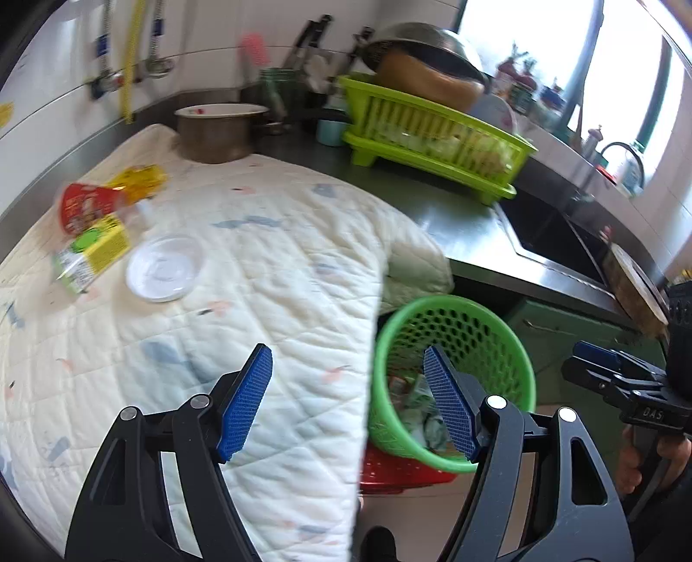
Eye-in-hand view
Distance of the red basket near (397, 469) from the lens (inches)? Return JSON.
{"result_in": 16.8}
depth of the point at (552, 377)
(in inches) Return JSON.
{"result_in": 27.2}
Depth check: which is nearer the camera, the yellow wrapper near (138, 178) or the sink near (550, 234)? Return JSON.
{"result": "yellow wrapper"}
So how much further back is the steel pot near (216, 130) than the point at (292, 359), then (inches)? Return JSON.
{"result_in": 5.8}
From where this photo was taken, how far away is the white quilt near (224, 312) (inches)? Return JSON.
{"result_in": 9.3}
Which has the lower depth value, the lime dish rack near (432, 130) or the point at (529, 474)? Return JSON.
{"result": "lime dish rack near (432, 130)"}
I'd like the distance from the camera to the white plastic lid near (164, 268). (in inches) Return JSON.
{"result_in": 9.8}
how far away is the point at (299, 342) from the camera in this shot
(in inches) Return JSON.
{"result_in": 9.2}
